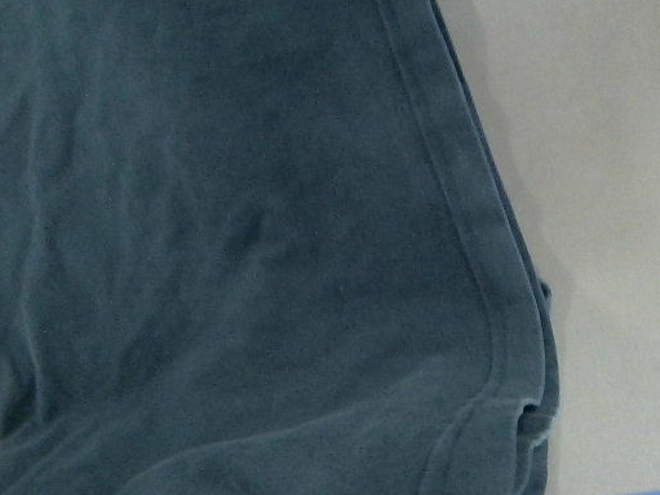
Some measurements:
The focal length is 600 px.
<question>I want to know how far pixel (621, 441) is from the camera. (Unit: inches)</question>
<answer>10.7 inches</answer>
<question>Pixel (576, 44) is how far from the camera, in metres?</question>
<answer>0.244 metres</answer>
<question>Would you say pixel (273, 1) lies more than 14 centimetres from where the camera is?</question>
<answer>Yep</answer>
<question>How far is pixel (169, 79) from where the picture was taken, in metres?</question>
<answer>0.320 metres</answer>
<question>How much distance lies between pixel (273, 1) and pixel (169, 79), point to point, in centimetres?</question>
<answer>7.1 centimetres</answer>
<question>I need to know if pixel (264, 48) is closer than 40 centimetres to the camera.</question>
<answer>Yep</answer>
